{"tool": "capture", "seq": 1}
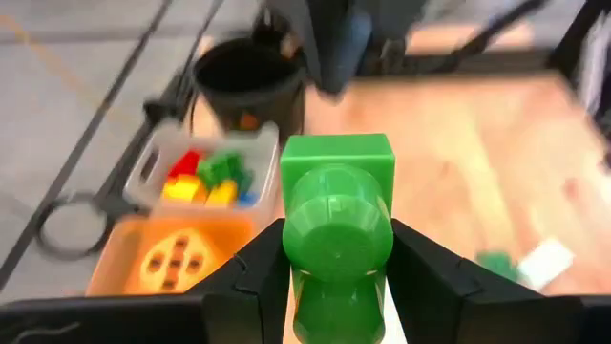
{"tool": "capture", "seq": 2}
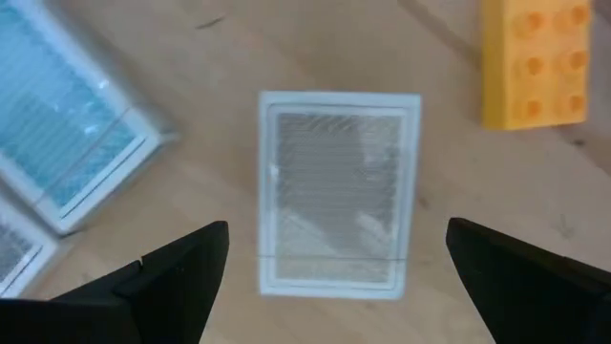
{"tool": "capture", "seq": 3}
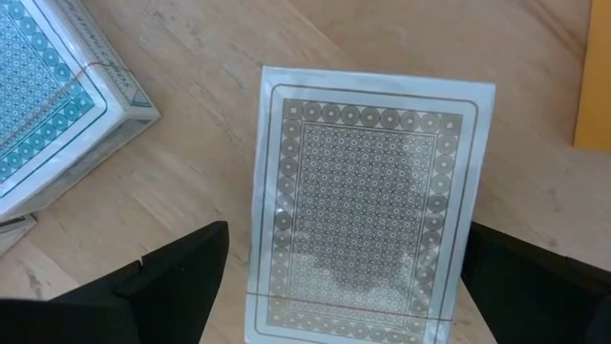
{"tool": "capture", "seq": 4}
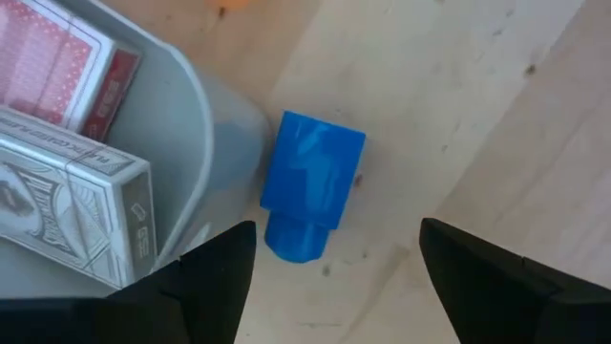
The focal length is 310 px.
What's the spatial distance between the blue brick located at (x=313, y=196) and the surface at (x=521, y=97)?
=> 95mm
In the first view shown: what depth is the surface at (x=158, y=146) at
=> 470mm
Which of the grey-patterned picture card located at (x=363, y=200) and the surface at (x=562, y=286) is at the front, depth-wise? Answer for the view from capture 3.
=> the surface at (x=562, y=286)
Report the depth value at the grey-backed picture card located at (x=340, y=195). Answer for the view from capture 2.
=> 151mm
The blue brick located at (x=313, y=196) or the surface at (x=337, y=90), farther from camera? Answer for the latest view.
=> the surface at (x=337, y=90)
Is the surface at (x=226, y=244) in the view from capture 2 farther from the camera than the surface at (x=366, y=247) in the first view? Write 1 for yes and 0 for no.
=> 1
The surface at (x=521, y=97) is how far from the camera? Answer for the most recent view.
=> 126mm
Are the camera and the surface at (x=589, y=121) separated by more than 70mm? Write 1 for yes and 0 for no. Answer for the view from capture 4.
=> 1
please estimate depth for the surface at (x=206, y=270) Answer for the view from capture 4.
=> 69mm
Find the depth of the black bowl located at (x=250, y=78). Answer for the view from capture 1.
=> 552mm
